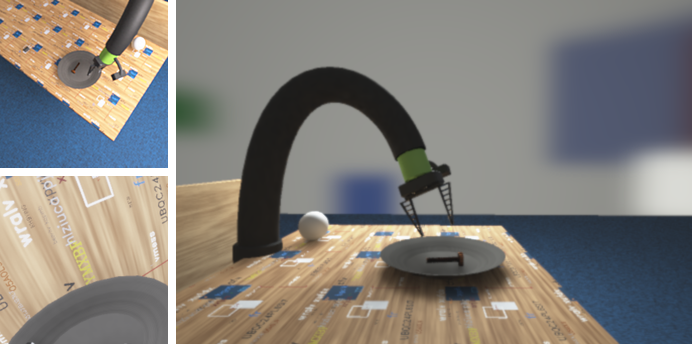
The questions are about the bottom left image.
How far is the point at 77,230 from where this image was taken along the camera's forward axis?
0.16 metres

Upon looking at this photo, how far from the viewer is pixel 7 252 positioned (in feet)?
0.46

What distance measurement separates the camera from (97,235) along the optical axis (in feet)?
0.54

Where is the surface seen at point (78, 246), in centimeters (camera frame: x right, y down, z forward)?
(-0.5, -1.1, 16.0)

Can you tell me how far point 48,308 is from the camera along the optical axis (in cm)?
13.9

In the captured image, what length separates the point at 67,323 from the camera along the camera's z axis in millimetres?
170

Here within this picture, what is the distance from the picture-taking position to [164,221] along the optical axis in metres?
0.19

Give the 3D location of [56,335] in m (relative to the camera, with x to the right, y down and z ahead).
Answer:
(-0.025, 0.068, 0.171)

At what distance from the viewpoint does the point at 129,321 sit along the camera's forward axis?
0.670 feet

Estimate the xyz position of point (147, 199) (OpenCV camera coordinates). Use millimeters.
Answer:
(57, -56, 172)

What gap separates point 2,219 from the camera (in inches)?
5.18

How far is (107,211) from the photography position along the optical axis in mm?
161
